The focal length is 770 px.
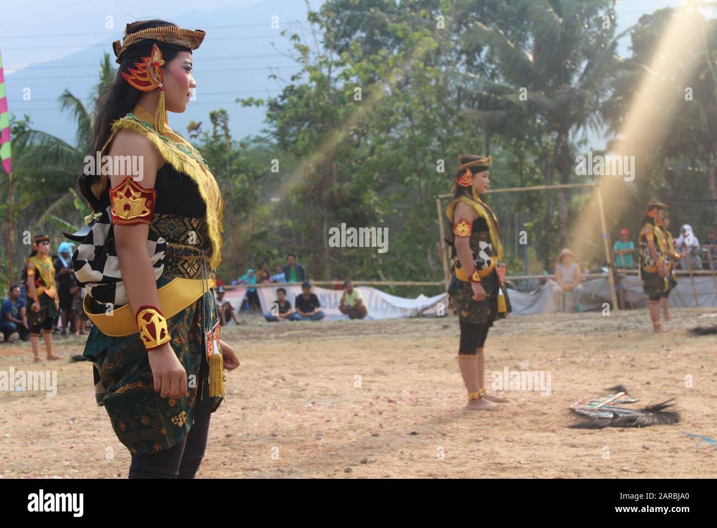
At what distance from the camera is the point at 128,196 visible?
2277 mm

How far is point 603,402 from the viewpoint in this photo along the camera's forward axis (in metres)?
5.92

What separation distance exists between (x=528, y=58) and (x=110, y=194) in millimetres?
22885

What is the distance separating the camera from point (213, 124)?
67.8 feet

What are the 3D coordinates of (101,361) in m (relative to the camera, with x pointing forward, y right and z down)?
(2.42, -0.80, 0.30)

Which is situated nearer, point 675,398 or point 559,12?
point 675,398

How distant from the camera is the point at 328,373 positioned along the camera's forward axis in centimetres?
836

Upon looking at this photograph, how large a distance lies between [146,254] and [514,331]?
34.7ft

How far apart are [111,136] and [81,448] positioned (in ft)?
11.0

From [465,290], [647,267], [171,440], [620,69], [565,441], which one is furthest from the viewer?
[620,69]

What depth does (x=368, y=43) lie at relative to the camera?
3086 cm

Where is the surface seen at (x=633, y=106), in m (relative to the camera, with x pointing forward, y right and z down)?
(23.06, 8.20, -4.67)

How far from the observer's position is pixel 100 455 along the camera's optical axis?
4.89 m

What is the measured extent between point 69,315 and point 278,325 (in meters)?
3.78

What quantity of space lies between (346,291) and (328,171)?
17.5 ft

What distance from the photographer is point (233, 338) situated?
1266 centimetres

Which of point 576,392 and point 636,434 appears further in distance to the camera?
point 576,392

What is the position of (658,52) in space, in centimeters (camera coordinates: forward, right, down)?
(2442, 946, -667)

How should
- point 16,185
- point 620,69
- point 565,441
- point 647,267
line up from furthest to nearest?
point 620,69 > point 16,185 > point 647,267 > point 565,441

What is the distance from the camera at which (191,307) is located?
2484 millimetres

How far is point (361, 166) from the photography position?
20.6m

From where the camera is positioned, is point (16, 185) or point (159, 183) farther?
point (16, 185)

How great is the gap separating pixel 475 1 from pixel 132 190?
29321mm
